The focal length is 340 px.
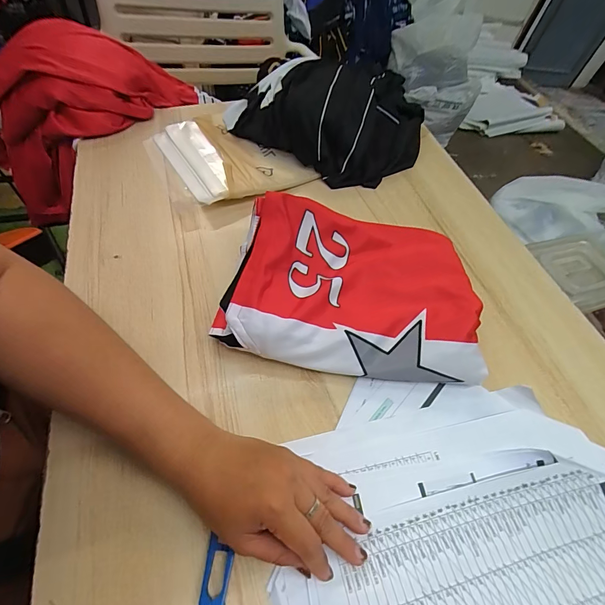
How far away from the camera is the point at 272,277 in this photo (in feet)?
1.159

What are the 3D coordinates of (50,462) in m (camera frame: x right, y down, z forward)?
(-0.219, 0.139, 0.300)

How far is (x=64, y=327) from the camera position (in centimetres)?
26.4

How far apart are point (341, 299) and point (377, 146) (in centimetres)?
30.2

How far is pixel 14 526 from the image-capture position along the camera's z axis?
0.317 meters

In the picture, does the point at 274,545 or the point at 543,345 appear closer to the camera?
the point at 274,545

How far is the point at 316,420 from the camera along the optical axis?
334 mm

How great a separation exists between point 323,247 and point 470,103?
192.4cm

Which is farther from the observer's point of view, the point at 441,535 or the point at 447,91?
the point at 447,91

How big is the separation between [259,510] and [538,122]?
2.806 metres

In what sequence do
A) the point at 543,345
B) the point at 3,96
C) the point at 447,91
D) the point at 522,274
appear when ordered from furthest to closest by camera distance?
the point at 447,91, the point at 3,96, the point at 522,274, the point at 543,345

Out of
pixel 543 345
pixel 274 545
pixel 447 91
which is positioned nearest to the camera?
pixel 274 545

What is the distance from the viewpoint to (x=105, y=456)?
305 millimetres

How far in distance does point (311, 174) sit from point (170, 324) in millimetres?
310

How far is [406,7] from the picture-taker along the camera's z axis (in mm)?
1712

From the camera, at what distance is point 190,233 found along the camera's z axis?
46.5cm

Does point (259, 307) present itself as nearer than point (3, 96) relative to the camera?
Yes

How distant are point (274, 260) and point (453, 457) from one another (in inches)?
10.03

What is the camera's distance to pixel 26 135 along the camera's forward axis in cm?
57.5

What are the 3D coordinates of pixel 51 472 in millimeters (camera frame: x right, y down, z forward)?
(-215, 145, 296)

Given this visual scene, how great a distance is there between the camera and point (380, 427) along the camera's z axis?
1.093 feet

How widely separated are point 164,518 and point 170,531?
0.034 feet

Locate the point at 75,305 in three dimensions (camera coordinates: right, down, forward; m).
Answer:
(-0.185, 0.003, 0.280)
